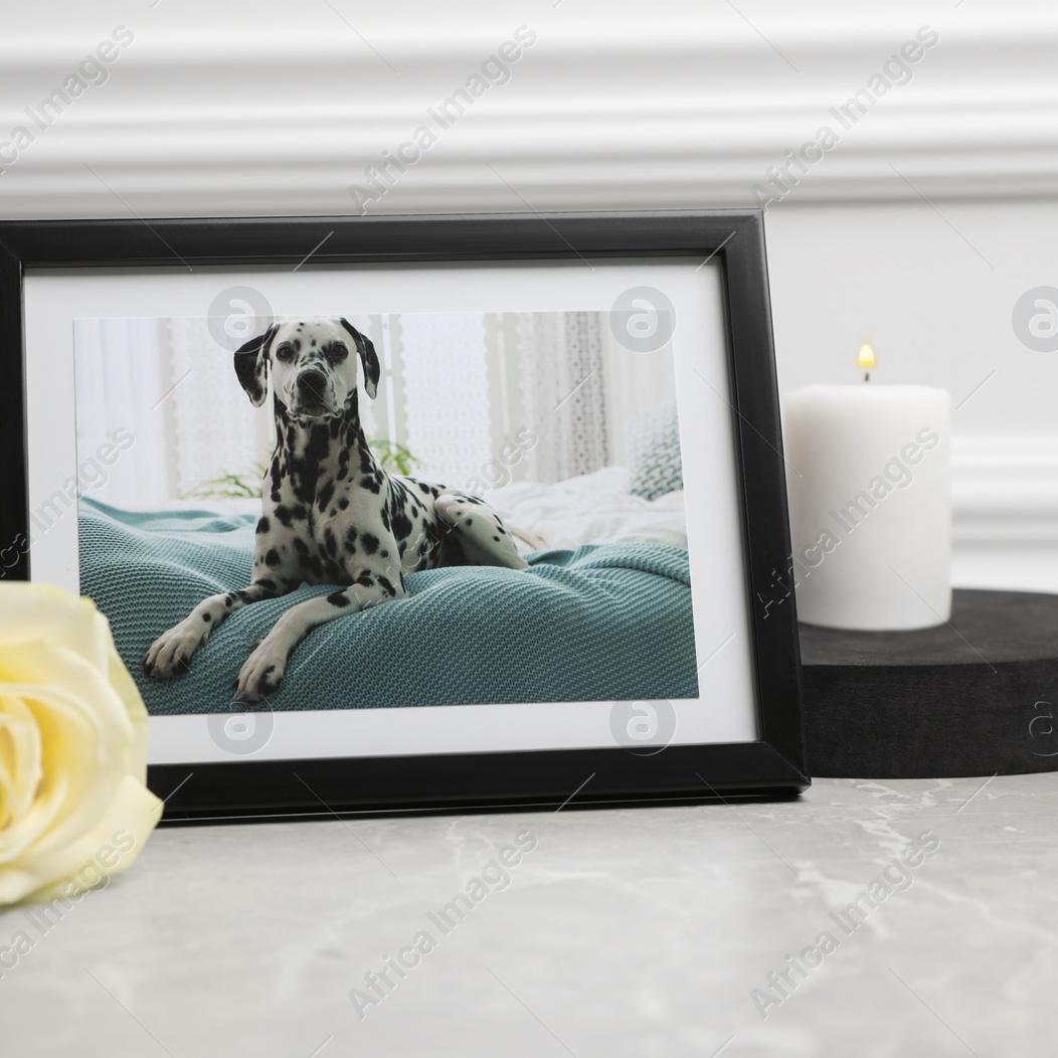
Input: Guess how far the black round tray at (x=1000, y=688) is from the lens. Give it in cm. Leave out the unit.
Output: 44.6
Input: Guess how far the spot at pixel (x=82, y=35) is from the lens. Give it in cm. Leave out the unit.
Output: 61.9
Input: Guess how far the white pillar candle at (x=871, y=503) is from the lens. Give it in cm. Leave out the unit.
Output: 51.0
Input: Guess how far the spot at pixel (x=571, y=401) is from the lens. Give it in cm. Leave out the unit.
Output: 46.9
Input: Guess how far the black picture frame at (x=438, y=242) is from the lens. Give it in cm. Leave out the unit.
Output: 46.5
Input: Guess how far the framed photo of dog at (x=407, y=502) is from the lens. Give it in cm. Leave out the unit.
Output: 45.8
